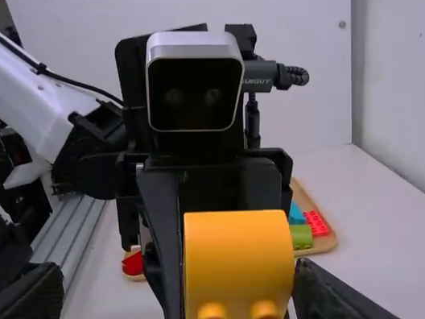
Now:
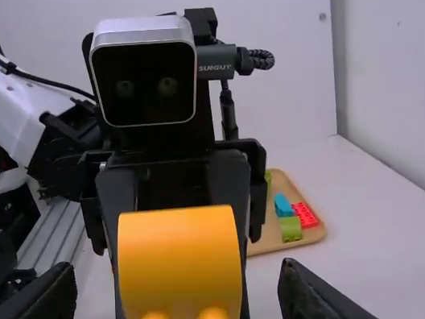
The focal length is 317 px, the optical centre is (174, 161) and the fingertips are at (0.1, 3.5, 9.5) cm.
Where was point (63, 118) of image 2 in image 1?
[90, 118]
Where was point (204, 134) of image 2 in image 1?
[233, 141]
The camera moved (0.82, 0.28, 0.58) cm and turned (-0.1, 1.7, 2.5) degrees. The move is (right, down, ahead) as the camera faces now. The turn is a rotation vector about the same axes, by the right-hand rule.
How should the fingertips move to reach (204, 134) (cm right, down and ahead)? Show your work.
In image 1: (233, 141)
Lens distortion: small, but there's too little parallax to triangulate reliably
Estimated depth ≈ 16.7 cm
Right of the camera = (x - centre x) × depth / focal length = (204 - 174) × 16.7 / 317 = 1.6 cm
Down from the camera = (y - centre y) × depth / focal length = (134 - 161) × 16.7 / 317 = -1.4 cm
From the fingertips = (right, down, depth) - fingertips = (1.6, -1.4, 16.7) - (0.1, 3.5, 9.5) = (1.5, -4.9, 7.2) cm
Is that point where the fingertips would close? no
